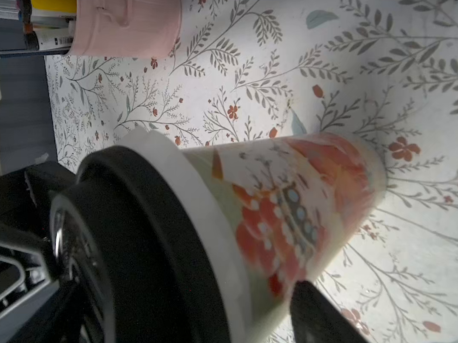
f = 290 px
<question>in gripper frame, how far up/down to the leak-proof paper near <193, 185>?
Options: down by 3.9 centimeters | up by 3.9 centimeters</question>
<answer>up by 3.9 centimeters</answer>
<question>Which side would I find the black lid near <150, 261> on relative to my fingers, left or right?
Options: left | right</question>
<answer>left</answer>
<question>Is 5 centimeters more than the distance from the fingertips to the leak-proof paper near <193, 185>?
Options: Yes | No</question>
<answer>Yes</answer>
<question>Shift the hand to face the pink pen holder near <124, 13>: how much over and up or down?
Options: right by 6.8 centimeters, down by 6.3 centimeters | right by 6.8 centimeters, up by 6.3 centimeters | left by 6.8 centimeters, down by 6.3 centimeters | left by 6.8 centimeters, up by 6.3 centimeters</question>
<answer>left by 6.8 centimeters, up by 6.3 centimeters</answer>
